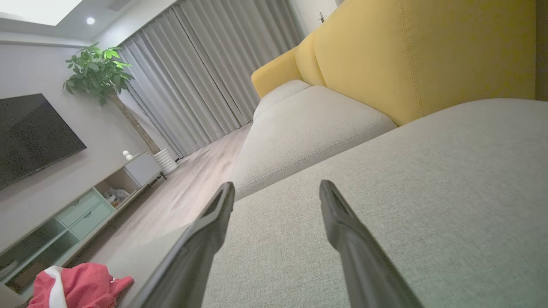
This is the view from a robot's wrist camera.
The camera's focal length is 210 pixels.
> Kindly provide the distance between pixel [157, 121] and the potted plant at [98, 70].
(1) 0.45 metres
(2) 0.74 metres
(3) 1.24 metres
3
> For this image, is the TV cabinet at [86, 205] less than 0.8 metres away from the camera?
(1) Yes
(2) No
2
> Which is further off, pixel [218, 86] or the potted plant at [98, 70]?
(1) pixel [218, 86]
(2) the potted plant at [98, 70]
1
